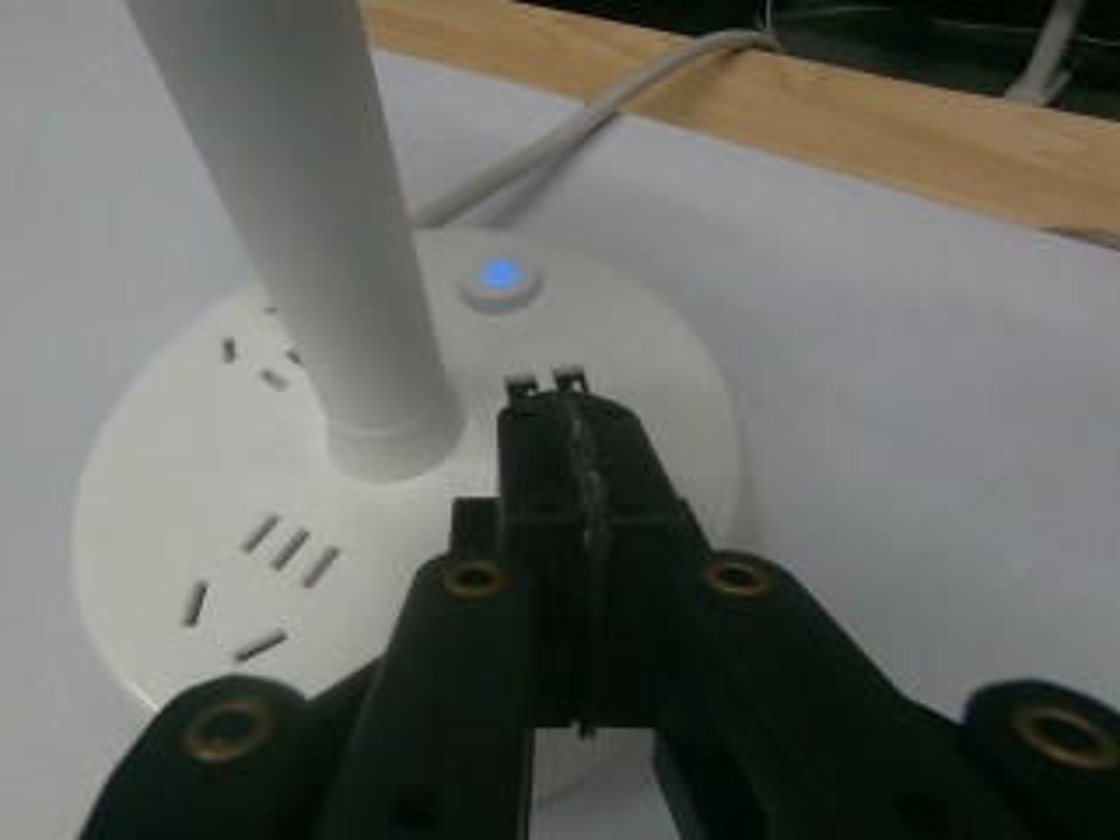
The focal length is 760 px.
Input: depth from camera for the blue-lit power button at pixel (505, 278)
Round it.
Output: 15 centimetres
